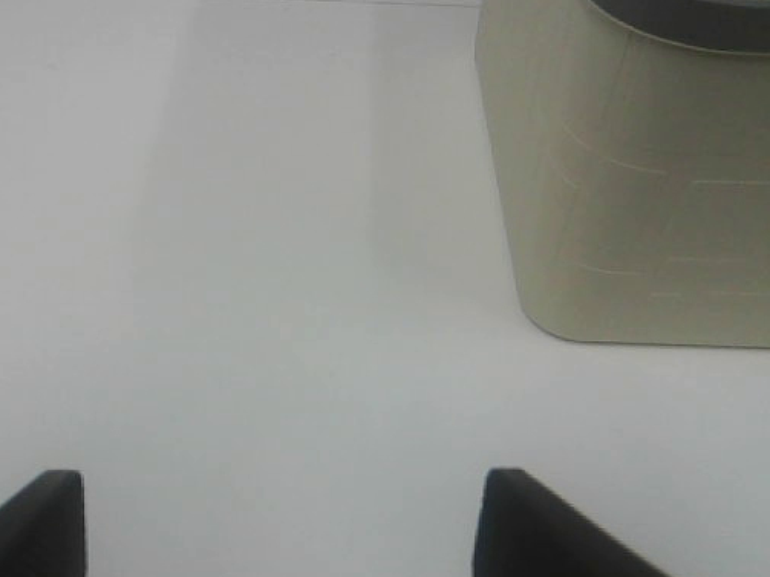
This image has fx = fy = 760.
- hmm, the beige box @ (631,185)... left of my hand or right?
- Right
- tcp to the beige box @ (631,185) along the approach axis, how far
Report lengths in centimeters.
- ~23.1 cm
